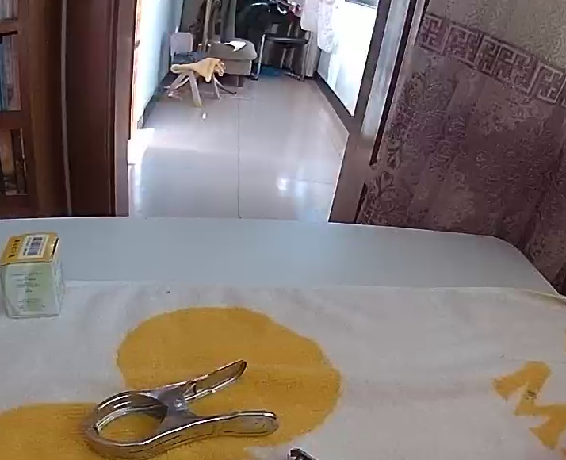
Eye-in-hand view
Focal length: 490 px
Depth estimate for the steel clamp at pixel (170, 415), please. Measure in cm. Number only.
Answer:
26.6
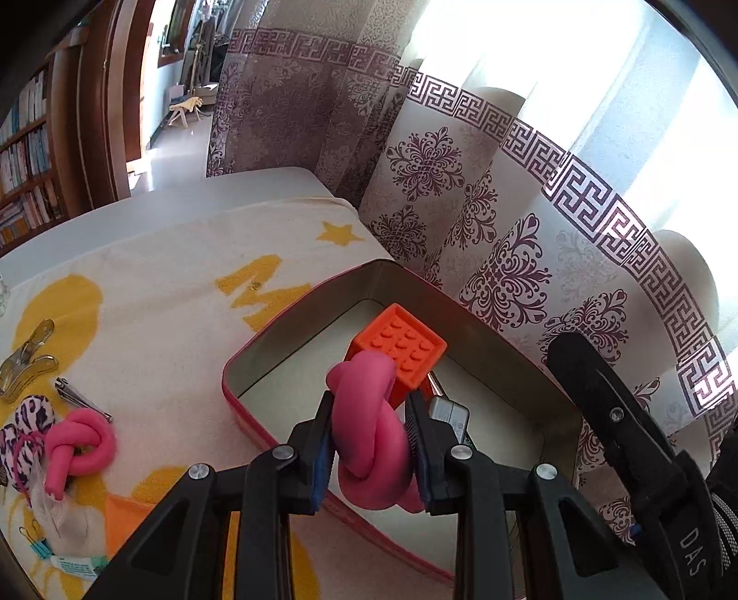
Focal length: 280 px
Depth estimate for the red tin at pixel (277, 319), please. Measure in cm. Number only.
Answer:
17.7
